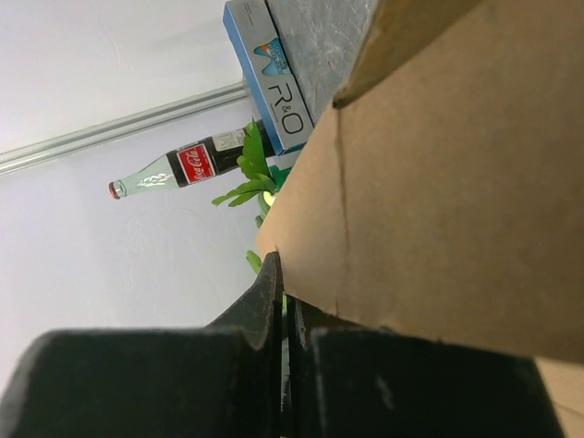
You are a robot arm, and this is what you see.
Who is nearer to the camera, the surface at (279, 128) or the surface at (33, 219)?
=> The surface at (279, 128).
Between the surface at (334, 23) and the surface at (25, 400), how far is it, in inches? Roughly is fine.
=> 13in.
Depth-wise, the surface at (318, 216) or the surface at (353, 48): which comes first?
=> The surface at (318, 216).
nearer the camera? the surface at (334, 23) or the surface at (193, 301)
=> The surface at (334, 23).
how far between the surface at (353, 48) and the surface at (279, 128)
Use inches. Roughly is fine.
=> 6in.
